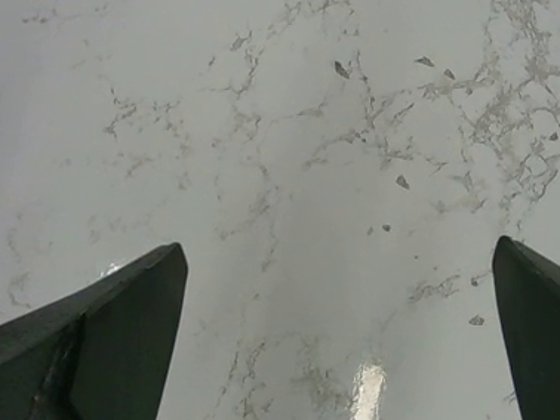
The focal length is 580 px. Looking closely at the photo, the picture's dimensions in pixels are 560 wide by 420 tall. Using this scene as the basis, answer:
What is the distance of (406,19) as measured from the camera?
1.330 ft

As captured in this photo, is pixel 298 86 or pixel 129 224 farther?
pixel 298 86

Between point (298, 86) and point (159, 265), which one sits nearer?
point (159, 265)

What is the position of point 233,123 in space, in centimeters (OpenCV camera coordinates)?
(-2.9, -5.6, 37.4)

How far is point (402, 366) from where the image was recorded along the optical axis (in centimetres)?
36.4

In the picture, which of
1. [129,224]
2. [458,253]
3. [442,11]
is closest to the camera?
[129,224]

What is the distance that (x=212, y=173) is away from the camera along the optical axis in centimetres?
36.7

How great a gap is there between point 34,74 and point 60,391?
12.36 inches

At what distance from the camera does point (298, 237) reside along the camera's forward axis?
36.8cm

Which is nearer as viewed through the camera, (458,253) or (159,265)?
(159,265)

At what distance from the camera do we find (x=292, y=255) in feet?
1.200

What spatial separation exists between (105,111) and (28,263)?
99 mm

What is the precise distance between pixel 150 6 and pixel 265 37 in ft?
0.250

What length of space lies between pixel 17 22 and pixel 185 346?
8.70 inches

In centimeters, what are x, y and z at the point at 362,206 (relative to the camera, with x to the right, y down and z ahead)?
(5.4, -0.3, 37.7)

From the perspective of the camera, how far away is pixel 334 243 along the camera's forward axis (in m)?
0.371

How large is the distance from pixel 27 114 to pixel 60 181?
0.045 metres

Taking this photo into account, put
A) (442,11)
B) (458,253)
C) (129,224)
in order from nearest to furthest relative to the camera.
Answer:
(129,224) → (458,253) → (442,11)

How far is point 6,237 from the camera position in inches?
13.55

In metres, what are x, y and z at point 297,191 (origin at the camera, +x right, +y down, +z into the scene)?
(0.011, -0.012, 0.373)

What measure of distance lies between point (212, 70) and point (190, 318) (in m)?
0.157

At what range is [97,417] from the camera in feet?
0.335

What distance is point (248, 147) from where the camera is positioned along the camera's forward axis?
1.224ft
